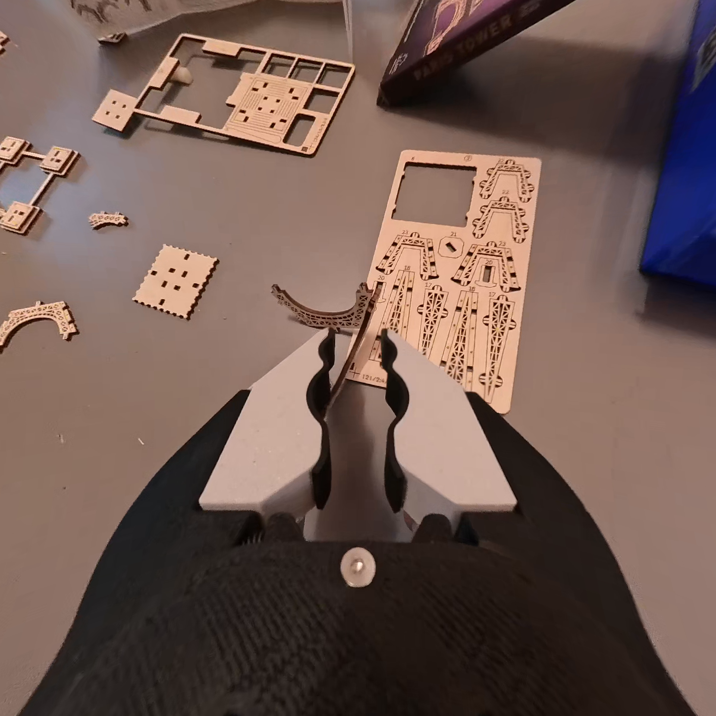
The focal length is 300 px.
Tell me the distance from the viewpoint to the cut-out sheet at (240, 100). Answer in a sentence.
It's roughly 238 mm from the lens.
Can you estimate how far the part sheet at (499, 348) is from the purple box at (465, 42)? Tell me briefly.
About 178 mm, straight-line.
The purple box at (465, 42) — depth? Tell me briefly.
Depth: 174 mm.
How do the toothed square plate at (176, 282) and the part sheet at (499, 348) compare, which is closer to the camera? Answer in a sentence.
The nearer one is the part sheet.
